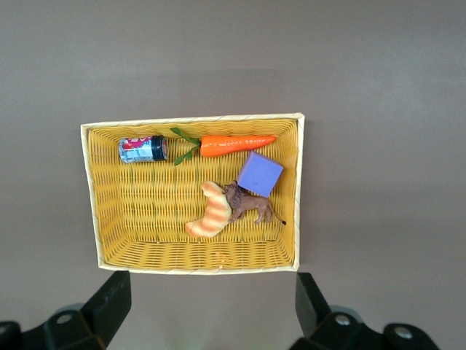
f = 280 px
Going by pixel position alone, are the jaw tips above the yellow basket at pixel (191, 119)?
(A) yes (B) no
(B)
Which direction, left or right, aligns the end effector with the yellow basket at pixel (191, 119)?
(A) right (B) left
(B)
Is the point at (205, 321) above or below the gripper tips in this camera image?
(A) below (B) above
(A)
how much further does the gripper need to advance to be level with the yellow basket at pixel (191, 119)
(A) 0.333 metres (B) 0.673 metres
(A)
